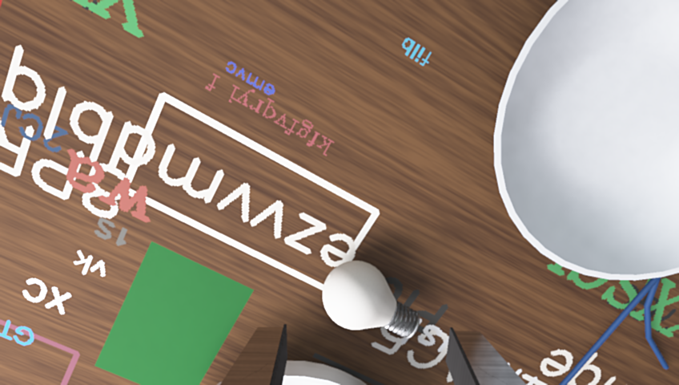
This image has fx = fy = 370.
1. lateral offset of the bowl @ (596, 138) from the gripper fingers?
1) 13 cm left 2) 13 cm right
2) 13 cm right
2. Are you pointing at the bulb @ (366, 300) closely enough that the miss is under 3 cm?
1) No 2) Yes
1) No
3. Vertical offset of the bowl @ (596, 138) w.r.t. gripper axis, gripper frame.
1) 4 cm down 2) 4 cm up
2) 4 cm up
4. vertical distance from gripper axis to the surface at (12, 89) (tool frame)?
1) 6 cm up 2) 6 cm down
1) 6 cm up
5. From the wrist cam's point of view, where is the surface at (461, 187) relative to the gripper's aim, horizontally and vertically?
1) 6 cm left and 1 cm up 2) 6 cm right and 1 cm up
2) 6 cm right and 1 cm up
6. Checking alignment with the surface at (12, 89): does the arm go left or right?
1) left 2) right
1) left
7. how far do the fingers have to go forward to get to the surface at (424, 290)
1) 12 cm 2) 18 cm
1) 12 cm
